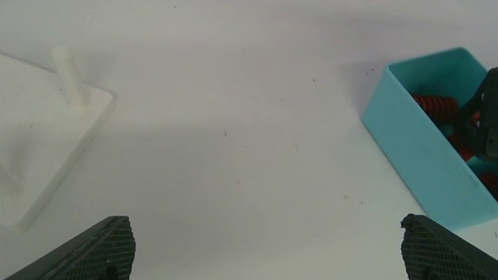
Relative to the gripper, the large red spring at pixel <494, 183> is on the right.
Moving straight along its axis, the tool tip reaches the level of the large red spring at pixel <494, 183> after 161 millimeters.
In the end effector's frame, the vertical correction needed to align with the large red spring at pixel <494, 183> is 100 millimeters down.
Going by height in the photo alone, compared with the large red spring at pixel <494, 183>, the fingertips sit lower.
